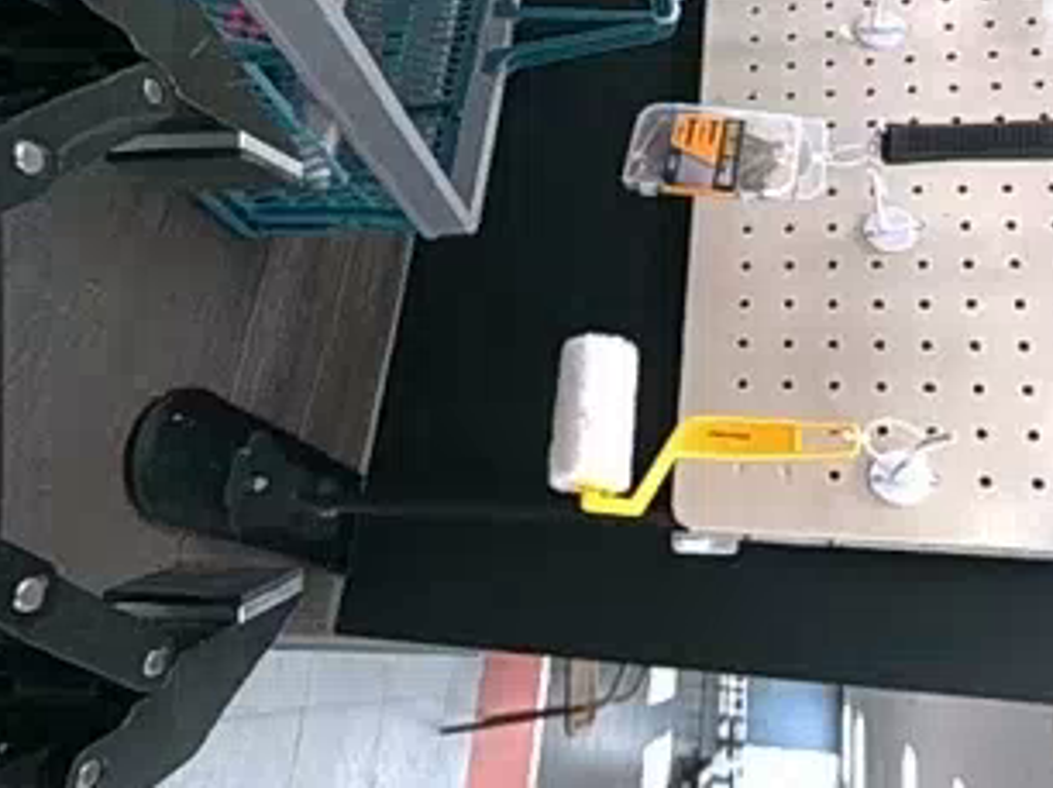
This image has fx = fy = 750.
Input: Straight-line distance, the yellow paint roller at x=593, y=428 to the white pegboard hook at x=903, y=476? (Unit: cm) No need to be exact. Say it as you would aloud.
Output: nineteen centimetres
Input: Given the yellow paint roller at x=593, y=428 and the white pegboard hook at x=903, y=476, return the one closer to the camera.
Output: the yellow paint roller
